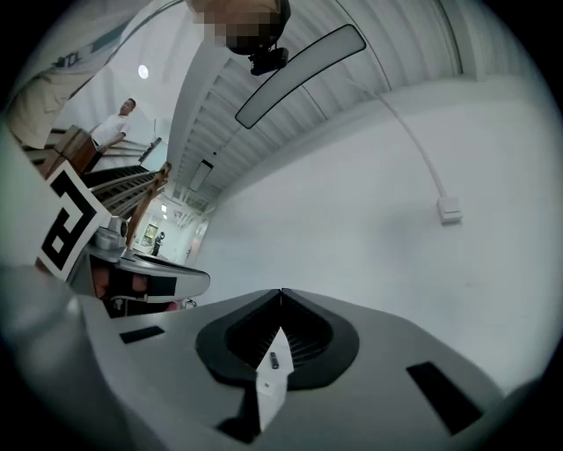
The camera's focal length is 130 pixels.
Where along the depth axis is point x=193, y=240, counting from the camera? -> about 2.83 m
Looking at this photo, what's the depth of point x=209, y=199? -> about 2.96 m
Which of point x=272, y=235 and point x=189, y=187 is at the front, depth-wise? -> point x=272, y=235
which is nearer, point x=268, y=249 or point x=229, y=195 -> point x=268, y=249
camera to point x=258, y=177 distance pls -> about 1.59 m
